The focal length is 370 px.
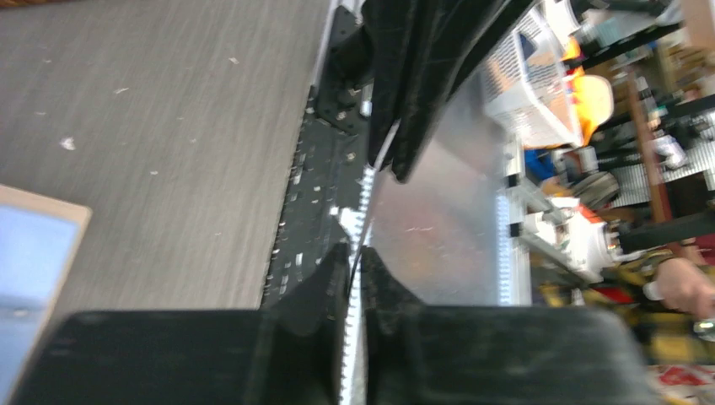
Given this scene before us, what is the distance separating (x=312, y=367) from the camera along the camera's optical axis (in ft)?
0.176

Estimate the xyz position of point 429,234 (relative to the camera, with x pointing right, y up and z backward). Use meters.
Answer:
(0.113, -0.049, -0.569)

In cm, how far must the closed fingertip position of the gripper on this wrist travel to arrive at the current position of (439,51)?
8.9

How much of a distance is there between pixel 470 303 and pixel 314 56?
45.7cm

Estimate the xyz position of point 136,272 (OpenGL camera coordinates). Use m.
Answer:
(-0.181, -0.057, -0.295)

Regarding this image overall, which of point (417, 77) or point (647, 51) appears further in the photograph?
point (647, 51)

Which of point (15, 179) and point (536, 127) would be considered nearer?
point (15, 179)

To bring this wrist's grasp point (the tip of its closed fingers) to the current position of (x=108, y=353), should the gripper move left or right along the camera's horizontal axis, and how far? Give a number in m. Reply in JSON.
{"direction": "left", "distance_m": 0.019}

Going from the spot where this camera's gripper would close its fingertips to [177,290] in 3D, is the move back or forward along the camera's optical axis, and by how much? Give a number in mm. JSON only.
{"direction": "forward", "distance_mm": 164}

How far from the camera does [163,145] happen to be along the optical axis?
331 millimetres

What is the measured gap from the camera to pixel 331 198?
451mm

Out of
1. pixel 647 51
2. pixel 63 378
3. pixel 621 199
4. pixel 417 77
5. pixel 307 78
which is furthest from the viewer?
pixel 647 51

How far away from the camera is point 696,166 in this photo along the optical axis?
9.839 ft

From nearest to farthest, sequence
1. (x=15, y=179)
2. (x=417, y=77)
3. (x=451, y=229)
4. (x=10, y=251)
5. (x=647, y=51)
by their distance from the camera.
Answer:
(x=417, y=77) < (x=10, y=251) < (x=15, y=179) < (x=451, y=229) < (x=647, y=51)

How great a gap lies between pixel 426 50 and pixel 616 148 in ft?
12.387

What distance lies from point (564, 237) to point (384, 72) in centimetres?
97.7

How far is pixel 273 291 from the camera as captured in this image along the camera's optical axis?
37.4 centimetres

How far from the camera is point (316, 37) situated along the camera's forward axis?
19.60 inches

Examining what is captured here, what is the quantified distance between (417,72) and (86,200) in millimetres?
302

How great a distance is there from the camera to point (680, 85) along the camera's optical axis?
328.9 centimetres

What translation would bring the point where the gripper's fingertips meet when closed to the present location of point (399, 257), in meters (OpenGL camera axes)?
(0.062, -0.058, -0.362)

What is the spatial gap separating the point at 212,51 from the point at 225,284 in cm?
24.4

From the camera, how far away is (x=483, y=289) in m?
0.644

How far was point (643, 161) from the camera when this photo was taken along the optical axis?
2525 mm

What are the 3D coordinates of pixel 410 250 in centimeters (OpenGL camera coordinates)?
(7.7, -6.8, -53.0)

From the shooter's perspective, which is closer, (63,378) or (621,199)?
(63,378)

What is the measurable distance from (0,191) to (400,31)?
30.3cm
